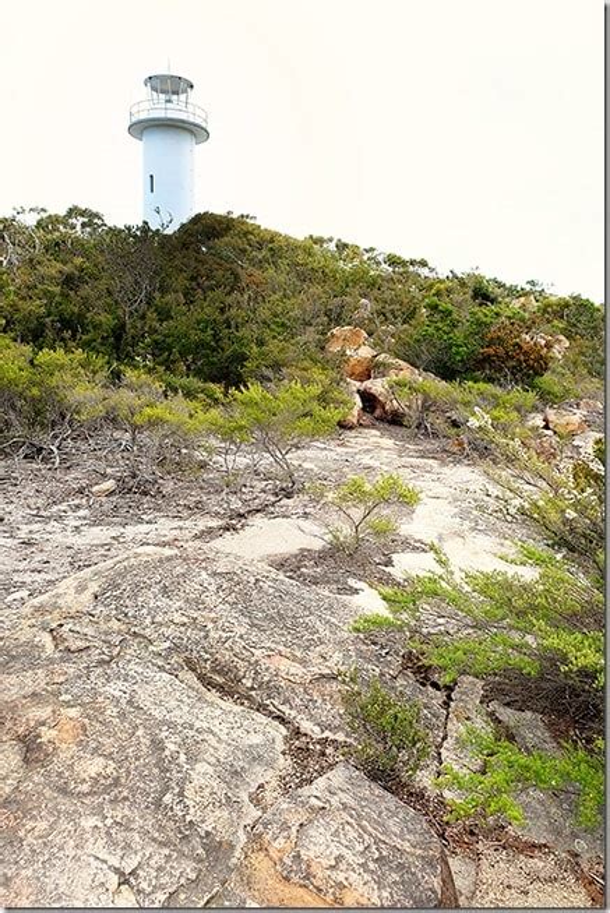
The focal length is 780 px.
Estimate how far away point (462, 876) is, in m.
2.855
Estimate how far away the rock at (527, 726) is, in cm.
378.9
